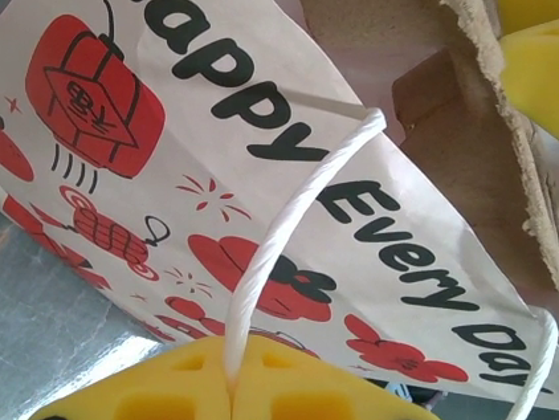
Operator: In this image, is the gift bag near [143, 107] less than 0.2 m from the tips of the fingers? Yes or no?
Robot: yes
